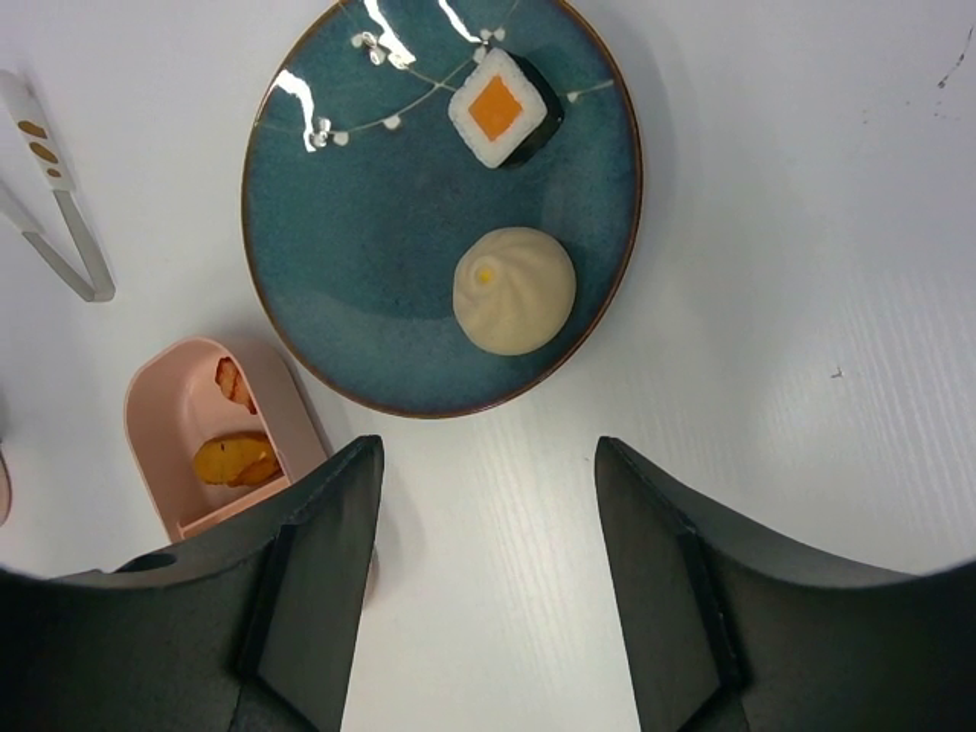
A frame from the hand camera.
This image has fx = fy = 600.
Turn the image a quarter turn anticlockwise: which of the beige dumpling or the orange-topped cube seen at column 496, row 110 is then nearer the left-hand edge?
the orange-topped cube
Does a band rising from the image's bottom edge touch the orange-topped cube seen at column 496, row 110 before it touches the beige dumpling?
no
